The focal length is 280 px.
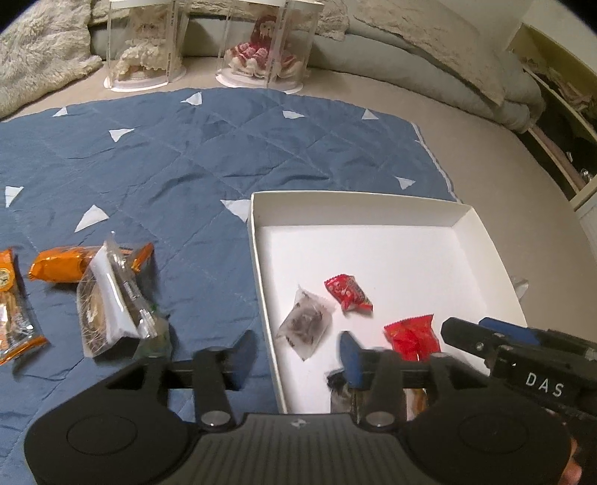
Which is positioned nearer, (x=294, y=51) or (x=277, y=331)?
(x=277, y=331)

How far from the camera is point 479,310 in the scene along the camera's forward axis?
330 mm

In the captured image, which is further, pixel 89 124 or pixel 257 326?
pixel 89 124

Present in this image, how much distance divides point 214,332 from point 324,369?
0.341 feet

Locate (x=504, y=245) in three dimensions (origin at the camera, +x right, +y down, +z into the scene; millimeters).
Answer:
(419, -55, 449)

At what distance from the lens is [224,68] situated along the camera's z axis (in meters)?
0.482

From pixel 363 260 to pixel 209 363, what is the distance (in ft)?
0.824

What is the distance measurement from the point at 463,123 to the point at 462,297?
30.99 inches

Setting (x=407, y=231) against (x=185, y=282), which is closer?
(x=185, y=282)

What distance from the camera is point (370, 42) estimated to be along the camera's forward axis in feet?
1.985

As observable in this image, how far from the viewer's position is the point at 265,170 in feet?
1.116

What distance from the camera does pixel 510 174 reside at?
26.12 inches

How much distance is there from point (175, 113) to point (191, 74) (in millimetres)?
249

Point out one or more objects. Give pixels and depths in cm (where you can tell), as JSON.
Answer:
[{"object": "blue quilted mat", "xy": [168, 157], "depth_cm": 31.3}, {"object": "white shallow box", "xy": [373, 200], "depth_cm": 30.7}, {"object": "dark wrapper", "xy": [338, 384], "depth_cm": 21.2}, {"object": "clear-wrapped snack", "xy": [108, 306]}, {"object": "larger red packet", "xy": [412, 336], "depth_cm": 25.1}, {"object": "small red packet", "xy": [348, 294], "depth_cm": 26.5}]

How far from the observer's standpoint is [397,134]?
1.593 feet

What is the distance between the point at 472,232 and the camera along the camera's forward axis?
0.358 m

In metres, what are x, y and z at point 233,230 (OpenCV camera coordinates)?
(-0.069, -0.045, 0.292)

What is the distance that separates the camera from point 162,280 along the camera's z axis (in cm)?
24.7
